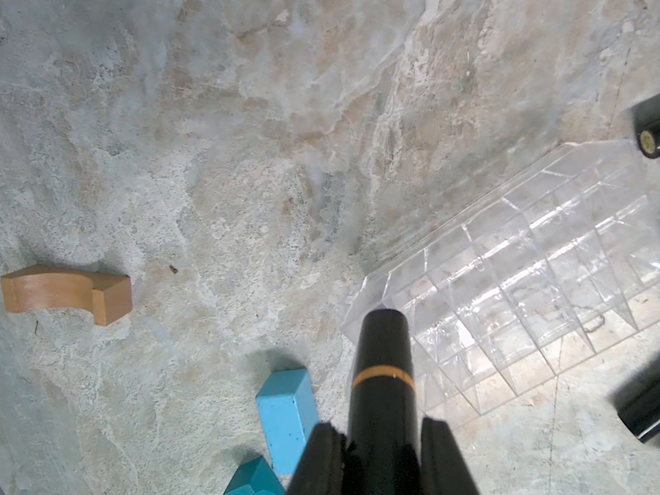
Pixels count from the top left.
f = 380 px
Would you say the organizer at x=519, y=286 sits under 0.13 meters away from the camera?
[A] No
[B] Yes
A

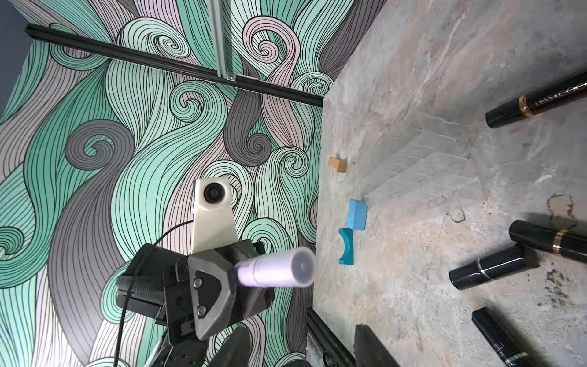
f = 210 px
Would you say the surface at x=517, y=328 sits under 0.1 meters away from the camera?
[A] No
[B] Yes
A

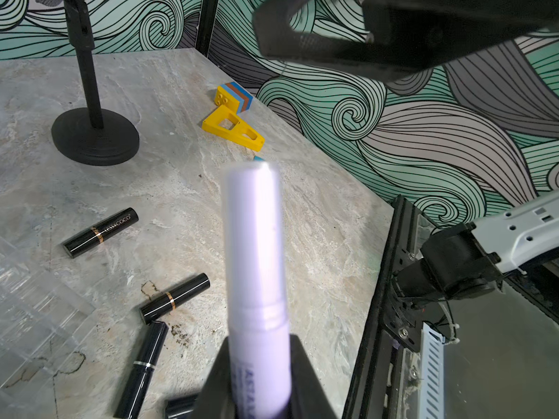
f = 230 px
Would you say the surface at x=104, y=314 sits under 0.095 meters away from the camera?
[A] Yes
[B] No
B

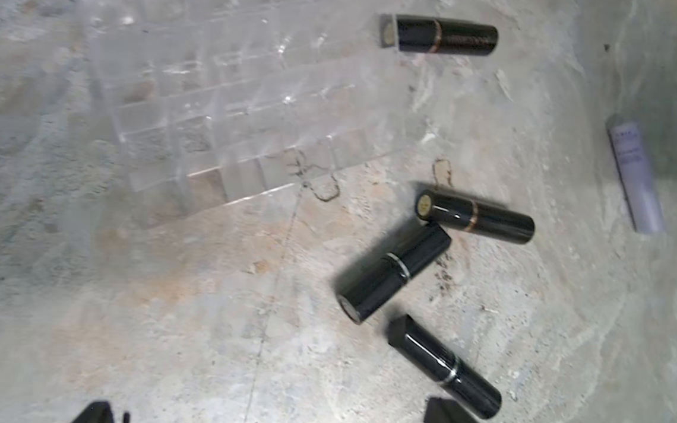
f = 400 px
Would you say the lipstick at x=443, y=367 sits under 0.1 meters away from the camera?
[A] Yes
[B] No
B

